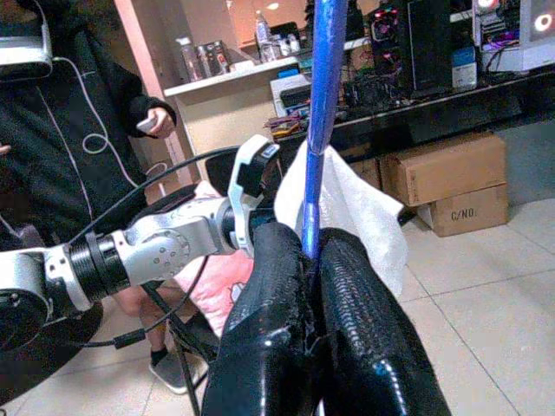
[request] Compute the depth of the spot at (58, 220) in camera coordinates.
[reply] ~93.8 centimeters
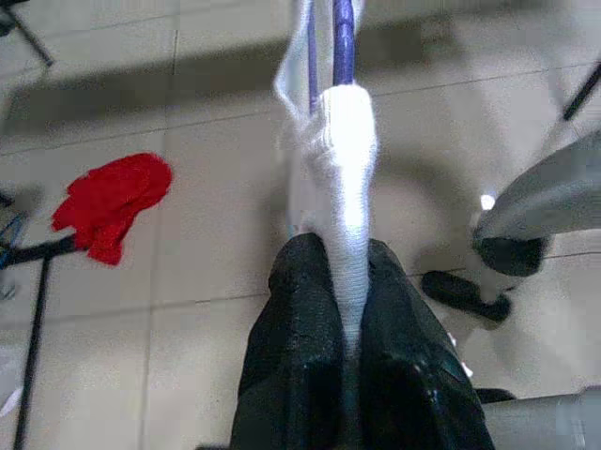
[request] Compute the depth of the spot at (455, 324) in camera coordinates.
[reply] ~83.1 centimeters
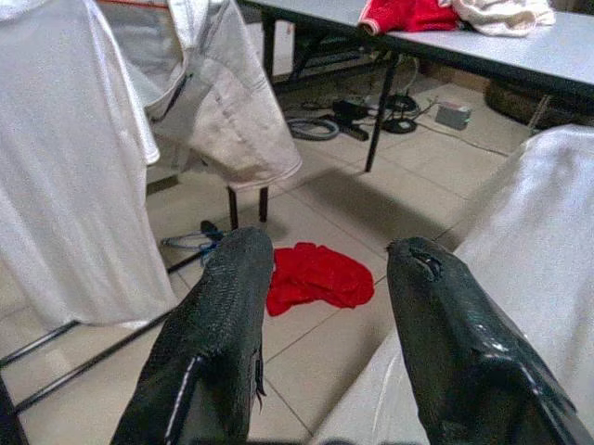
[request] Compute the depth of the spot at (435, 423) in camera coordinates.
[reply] ~6.8 centimeters
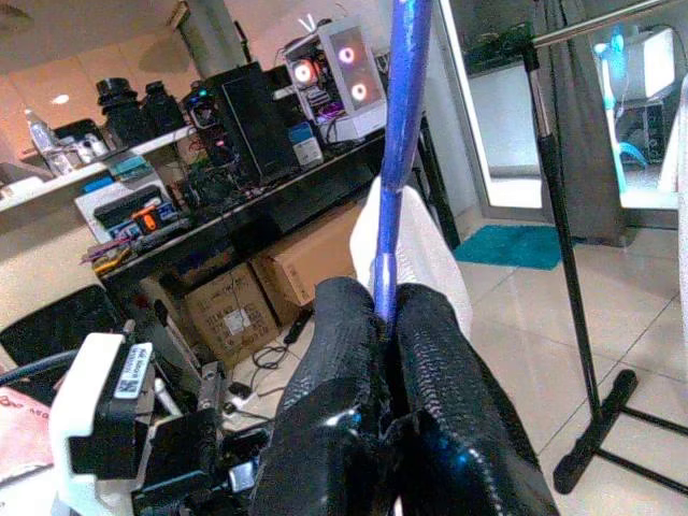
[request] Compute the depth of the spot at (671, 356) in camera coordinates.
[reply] ~109.0 centimeters
